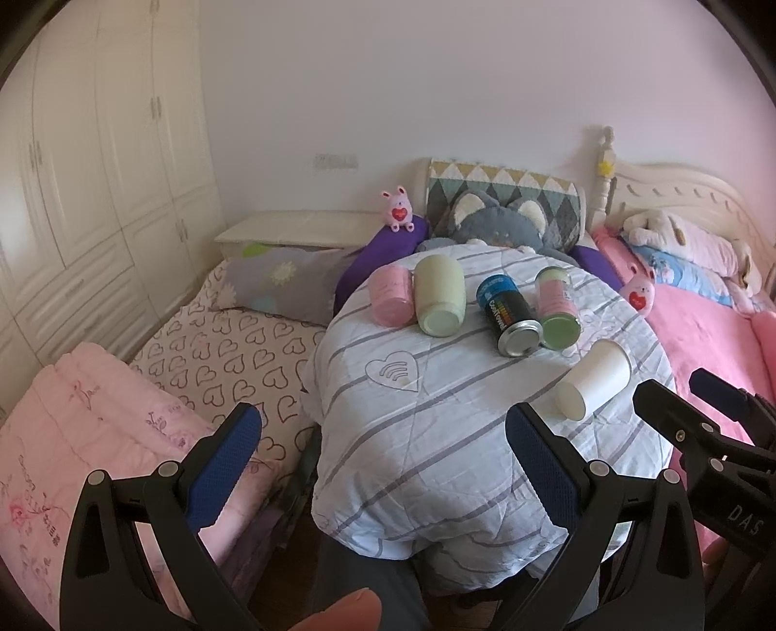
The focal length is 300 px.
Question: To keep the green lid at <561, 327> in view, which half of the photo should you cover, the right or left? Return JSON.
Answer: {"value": "left"}

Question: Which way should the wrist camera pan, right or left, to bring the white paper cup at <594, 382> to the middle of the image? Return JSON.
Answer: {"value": "right"}

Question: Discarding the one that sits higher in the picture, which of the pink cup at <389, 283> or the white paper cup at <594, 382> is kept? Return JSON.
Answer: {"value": "the white paper cup"}

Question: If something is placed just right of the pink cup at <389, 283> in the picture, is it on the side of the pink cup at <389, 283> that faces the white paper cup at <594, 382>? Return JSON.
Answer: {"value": "yes"}

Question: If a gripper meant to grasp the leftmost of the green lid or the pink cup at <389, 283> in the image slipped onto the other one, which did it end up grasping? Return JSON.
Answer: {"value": "the green lid"}

